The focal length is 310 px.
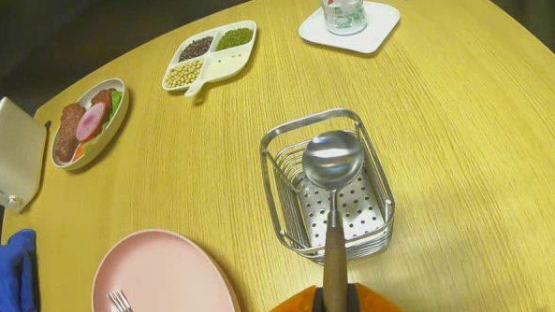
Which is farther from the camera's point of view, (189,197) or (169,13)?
(169,13)

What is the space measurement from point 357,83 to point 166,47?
1.480ft

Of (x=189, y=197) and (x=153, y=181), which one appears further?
(x=153, y=181)

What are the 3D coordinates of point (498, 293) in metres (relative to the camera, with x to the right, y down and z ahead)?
(0.167, 0.125, 0.170)

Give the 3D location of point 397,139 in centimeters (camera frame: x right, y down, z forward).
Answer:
(11.7, -1.9, 28.6)

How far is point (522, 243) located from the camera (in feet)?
0.604

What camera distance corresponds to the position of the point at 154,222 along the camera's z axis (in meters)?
0.331

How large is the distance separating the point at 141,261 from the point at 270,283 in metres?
0.151

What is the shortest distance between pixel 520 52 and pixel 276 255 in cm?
42.1

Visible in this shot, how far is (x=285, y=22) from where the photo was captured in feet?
1.613

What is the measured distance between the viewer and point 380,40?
371 millimetres

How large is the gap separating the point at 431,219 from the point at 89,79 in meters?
0.822

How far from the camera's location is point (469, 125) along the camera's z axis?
266mm

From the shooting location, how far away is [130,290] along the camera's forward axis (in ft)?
0.923

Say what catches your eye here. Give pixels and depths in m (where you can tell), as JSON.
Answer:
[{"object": "pink plate", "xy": [171, 289], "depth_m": 0.268}, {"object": "blue cloth", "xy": [14, 275]}, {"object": "spoon", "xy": [332, 161]}, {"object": "white coaster", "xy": [379, 25], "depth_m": 0.393}, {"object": "white toaster", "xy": [7, 154]}, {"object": "wire cutlery holder", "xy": [283, 212]}]

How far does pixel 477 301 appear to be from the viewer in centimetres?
17.4

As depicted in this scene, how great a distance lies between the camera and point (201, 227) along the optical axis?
306mm

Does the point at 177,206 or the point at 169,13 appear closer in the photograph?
the point at 177,206
